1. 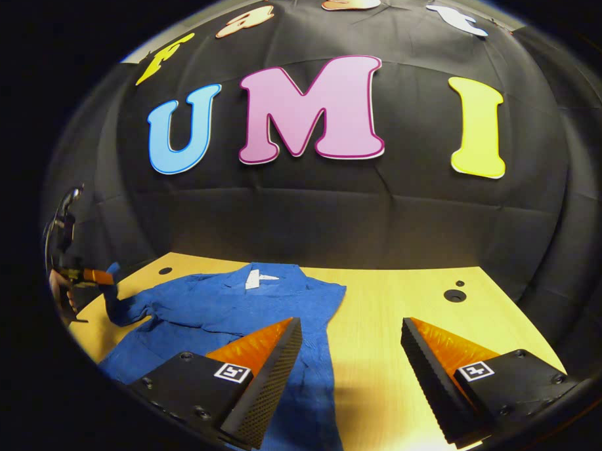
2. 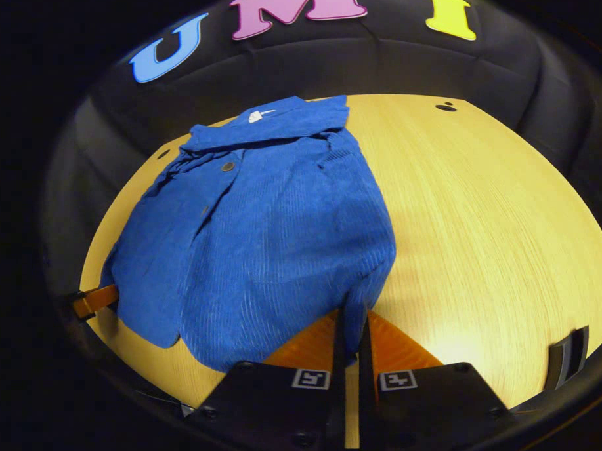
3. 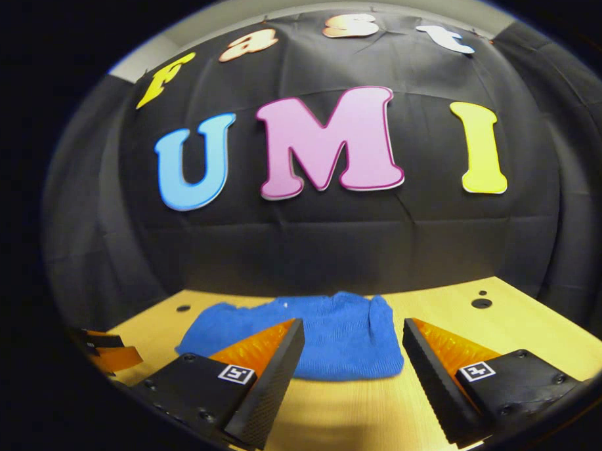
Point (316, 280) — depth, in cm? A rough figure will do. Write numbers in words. fifty-six centimetres
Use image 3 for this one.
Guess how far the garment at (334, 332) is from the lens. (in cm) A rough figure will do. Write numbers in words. thirty-seven centimetres
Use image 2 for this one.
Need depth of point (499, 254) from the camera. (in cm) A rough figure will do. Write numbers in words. thirteen centimetres
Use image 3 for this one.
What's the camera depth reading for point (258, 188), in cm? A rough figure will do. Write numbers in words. fifty-three centimetres
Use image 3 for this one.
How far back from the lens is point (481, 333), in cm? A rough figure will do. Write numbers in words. twenty-three centimetres
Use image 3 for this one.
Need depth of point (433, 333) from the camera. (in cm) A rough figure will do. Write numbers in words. nine centimetres
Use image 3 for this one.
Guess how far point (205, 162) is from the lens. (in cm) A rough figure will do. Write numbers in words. fifty-four centimetres
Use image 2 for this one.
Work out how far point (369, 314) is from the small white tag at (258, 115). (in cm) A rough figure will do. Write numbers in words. fifty-eight centimetres
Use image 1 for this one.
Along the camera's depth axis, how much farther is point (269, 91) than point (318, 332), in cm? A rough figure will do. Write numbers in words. eight centimetres
